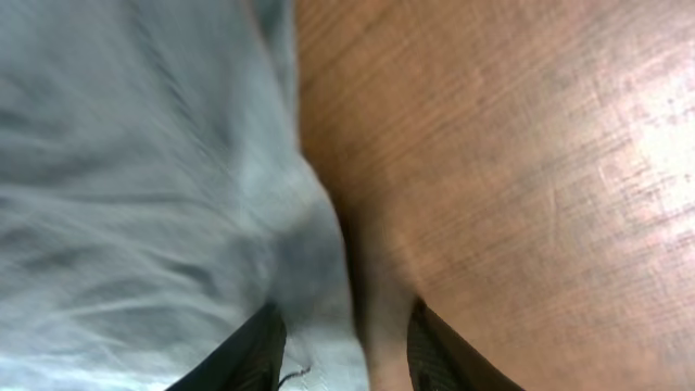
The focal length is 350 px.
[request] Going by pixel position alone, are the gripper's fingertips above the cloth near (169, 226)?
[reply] No.
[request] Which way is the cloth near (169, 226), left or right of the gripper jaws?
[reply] For the cloth, it's left.
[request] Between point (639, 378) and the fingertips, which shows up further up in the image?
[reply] The fingertips are further up in the image.
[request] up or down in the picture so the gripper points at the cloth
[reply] In the picture, up.
